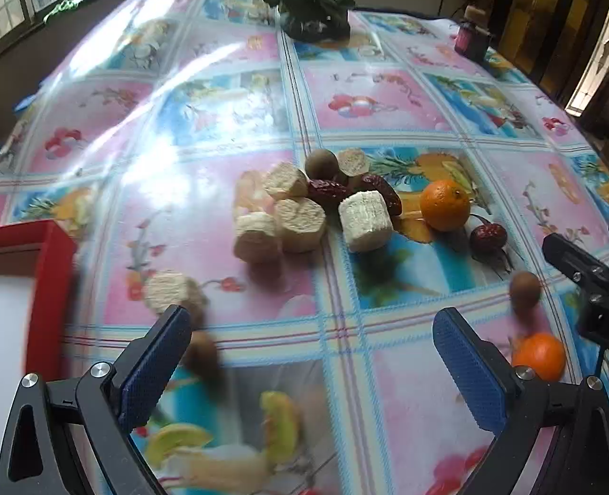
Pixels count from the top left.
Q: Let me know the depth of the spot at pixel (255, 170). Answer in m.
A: 0.197 m or so.
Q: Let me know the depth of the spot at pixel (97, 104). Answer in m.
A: 0.231 m or so.
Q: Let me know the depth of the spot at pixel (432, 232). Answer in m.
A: 0.175 m or so.
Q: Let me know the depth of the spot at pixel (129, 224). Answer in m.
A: 0.173 m or so.
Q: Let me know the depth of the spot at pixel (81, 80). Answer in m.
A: 0.228 m or so.
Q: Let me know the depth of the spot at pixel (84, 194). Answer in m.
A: 0.188 m or so.
